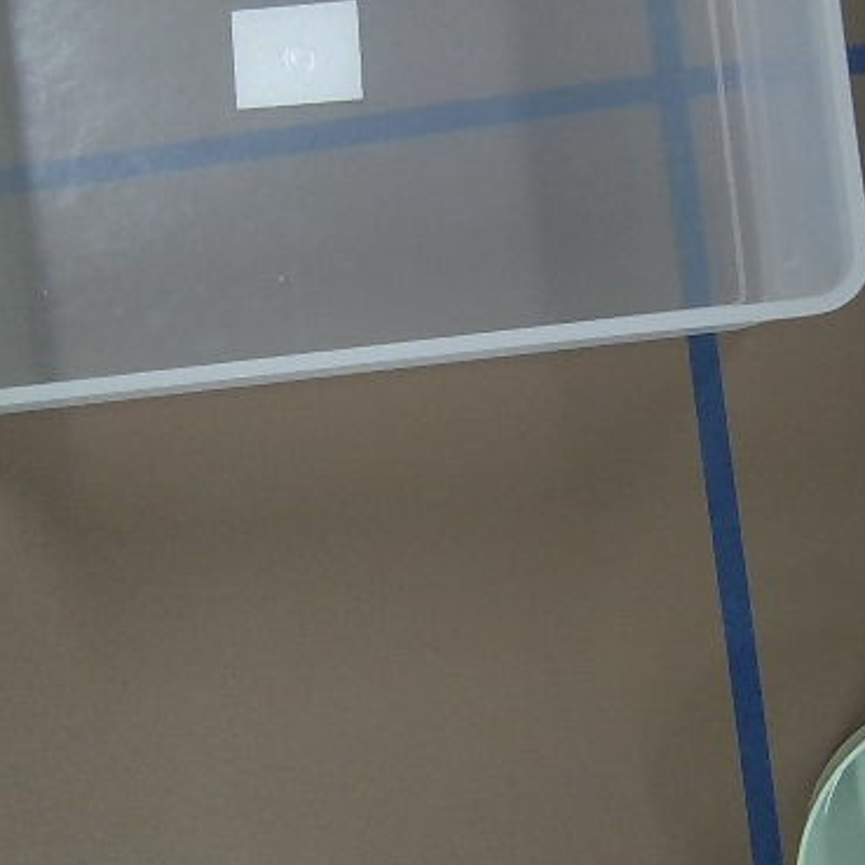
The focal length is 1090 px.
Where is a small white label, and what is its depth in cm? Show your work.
Pixel: (298, 55)
Endpoints: (235, 60), (359, 50)
Size in the image = √((359 − 235)² + (60 − 50)²) = 124 px
Real size ≈ 4.3 cm
Distance = focal length × real size ÷ size in the image = 1090 × 4.3 ÷ 124 = 37.8 cm
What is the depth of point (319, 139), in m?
0.38
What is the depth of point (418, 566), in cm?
37.6
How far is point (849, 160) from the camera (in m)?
0.27
